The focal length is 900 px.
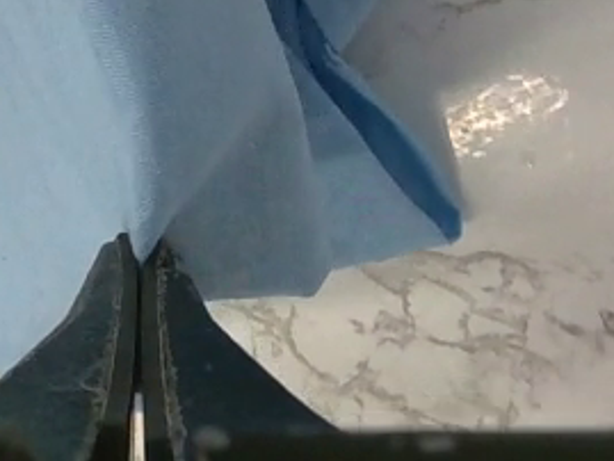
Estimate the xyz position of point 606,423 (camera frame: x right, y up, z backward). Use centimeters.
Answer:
(6.6, -4.3, -22.1)

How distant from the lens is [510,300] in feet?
0.71

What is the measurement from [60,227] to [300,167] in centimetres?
6.5

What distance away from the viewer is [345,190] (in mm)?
214

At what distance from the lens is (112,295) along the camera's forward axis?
11.6cm

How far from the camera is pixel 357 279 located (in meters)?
0.23

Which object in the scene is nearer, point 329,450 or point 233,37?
point 329,450

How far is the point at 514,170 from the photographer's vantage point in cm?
20.3

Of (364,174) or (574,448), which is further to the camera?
(364,174)

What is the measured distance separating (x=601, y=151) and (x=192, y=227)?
92mm

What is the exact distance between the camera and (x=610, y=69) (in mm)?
185

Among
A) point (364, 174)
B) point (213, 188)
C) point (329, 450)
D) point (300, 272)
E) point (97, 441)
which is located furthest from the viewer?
point (364, 174)

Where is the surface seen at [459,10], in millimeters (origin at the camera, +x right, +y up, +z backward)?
(32, 47, -192)

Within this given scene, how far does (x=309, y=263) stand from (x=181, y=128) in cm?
4.9

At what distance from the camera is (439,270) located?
22.2 cm

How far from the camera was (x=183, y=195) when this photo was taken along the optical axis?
0.464 ft

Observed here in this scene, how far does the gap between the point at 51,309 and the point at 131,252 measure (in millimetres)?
90

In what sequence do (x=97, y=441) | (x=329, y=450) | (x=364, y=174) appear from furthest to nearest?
(x=364, y=174) → (x=97, y=441) → (x=329, y=450)

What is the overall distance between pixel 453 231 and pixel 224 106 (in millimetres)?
83

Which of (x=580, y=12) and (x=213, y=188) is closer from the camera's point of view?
(x=213, y=188)

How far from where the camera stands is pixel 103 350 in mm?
97

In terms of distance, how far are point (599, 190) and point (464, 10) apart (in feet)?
0.15

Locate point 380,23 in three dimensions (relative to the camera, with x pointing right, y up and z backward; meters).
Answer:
(0.016, 0.046, -0.201)
